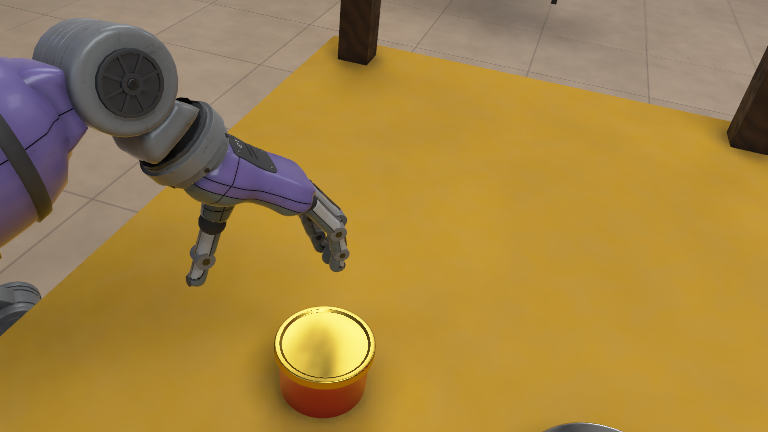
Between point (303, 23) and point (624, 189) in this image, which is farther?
point (303, 23)

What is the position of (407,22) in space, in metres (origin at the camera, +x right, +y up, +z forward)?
(0.134, 1.107, 3.638)

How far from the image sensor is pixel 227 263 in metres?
0.735

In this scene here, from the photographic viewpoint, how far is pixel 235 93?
9.009 ft

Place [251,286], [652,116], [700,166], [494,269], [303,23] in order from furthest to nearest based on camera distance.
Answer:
1. [303,23]
2. [652,116]
3. [700,166]
4. [494,269]
5. [251,286]

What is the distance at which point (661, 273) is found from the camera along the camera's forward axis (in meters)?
0.797

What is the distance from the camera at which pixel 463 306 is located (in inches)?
28.19

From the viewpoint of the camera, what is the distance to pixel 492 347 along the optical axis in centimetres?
67.1

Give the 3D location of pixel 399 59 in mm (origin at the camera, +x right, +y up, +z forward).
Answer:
(31, 308, 1251)

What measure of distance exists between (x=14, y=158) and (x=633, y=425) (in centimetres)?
56.2

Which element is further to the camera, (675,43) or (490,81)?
(675,43)

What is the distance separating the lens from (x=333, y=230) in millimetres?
535

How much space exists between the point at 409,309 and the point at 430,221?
168 mm

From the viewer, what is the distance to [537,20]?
388.0 cm

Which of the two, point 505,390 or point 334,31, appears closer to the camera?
point 505,390

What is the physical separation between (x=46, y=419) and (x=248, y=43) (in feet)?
9.369

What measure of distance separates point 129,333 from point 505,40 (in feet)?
10.688

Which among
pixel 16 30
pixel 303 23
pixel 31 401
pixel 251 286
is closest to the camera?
pixel 31 401

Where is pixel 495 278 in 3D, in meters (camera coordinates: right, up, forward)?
(0.133, -0.075, 0.759)

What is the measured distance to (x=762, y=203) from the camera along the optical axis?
95.2 centimetres

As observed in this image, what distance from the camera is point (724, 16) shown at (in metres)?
4.311

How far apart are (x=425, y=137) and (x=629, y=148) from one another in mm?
341

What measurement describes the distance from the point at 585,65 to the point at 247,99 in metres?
1.807
